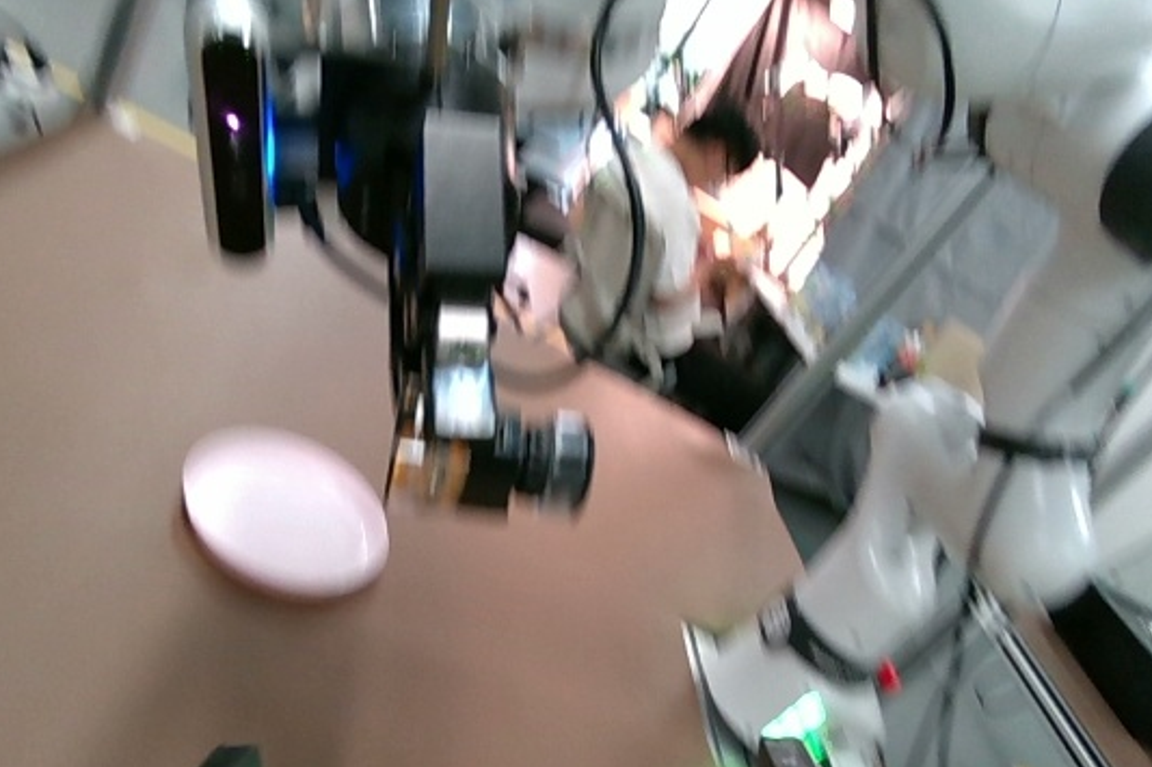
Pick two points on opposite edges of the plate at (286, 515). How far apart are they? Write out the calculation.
Real size ≈ 18.4 cm
Edges: (189, 513), (383, 513)
Size in pixels = 383 - 189 = 194 px
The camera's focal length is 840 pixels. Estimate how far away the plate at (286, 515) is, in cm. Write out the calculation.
Depth = focal length · real size / size in pixels = 840 · 18.4 / 194 = 79.7 cm
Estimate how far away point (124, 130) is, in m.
1.235
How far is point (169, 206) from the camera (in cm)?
113.8
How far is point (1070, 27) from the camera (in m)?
0.491
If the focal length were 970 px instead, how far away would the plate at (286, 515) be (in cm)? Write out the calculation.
Depth = focal length · real size / size in pixels = 970 · 18.4 / 194 = 92.0 cm
